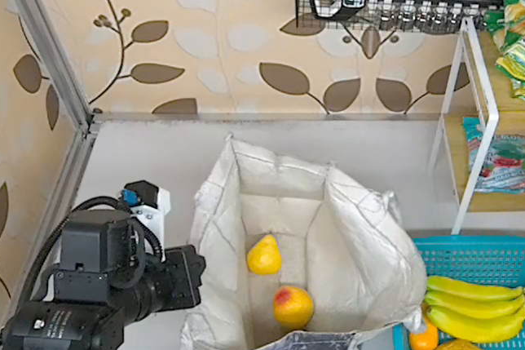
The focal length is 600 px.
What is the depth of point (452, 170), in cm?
93.2
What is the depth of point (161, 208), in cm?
68.0
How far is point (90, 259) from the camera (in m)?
0.542
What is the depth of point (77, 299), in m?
0.547
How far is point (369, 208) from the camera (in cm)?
80.1
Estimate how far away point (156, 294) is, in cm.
62.7
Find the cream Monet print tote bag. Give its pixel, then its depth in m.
(355, 248), 0.847 m
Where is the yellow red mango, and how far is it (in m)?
(293, 307), 0.906 m
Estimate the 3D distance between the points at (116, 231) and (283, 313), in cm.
39.0
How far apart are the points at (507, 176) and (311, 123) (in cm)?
46.6
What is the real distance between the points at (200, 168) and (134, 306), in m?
0.235
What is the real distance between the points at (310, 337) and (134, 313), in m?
0.192
